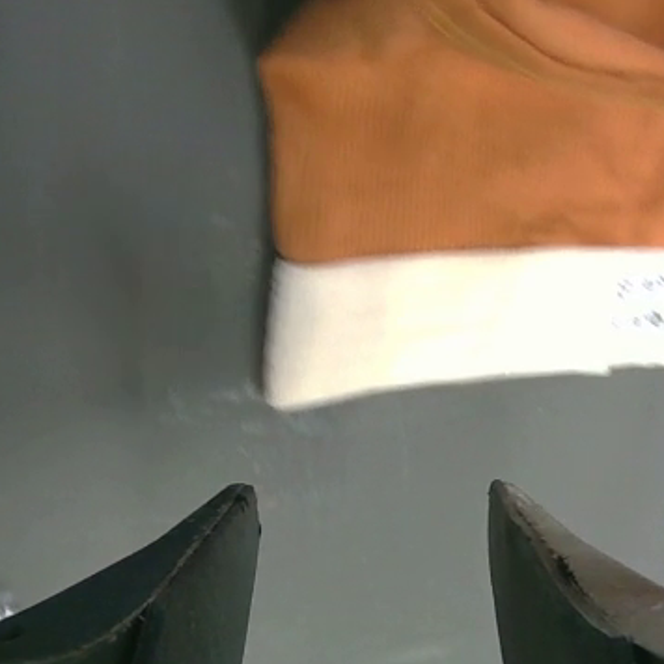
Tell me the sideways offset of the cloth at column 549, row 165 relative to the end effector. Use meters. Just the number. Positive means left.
-0.047
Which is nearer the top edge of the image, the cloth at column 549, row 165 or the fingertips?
the cloth at column 549, row 165
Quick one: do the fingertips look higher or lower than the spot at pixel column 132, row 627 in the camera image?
higher
